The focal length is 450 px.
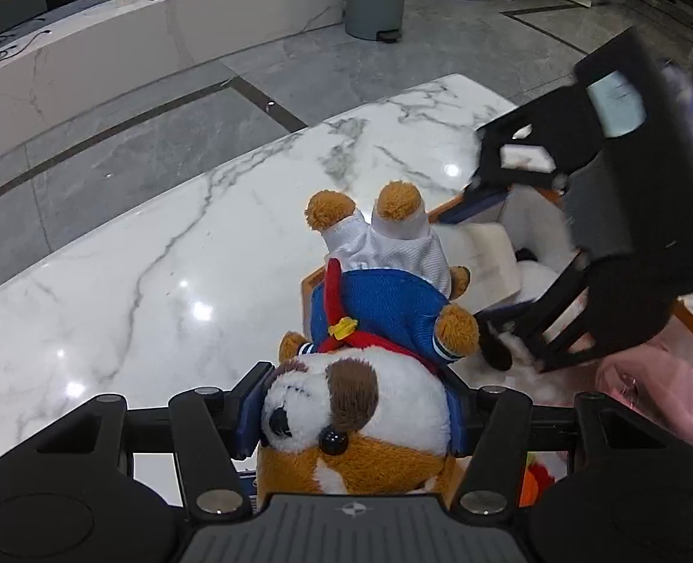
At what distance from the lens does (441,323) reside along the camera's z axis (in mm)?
118

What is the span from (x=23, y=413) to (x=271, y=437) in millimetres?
331

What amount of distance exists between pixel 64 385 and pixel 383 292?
33.3 centimetres

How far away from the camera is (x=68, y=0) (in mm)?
1163

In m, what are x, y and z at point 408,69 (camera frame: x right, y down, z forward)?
(0.223, -0.761, 1.481)

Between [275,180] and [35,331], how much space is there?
301 mm

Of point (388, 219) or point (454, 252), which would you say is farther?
point (454, 252)

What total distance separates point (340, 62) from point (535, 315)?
59.54 inches

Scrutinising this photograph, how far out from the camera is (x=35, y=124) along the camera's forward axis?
1171 millimetres

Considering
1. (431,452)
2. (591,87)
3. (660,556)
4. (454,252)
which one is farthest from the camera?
(454,252)

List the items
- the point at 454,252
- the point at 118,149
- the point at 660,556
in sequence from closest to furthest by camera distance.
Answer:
the point at 660,556, the point at 454,252, the point at 118,149

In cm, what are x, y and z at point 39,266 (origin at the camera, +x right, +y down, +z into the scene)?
(-32.8, -1.3, 39.9)

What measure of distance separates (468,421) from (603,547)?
5.5cm

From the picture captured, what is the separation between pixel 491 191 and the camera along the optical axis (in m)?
0.243

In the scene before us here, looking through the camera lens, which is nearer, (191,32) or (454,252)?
(454,252)

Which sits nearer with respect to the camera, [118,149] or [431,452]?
[431,452]

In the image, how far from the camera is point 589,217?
183 millimetres

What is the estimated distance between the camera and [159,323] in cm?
36.9

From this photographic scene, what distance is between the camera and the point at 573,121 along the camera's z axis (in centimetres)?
18.5

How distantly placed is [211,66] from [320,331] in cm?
161.6

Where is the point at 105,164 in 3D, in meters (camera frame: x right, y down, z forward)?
(-0.683, -0.324, 1.111)

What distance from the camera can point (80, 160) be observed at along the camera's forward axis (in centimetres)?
112.2

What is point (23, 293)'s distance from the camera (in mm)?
376
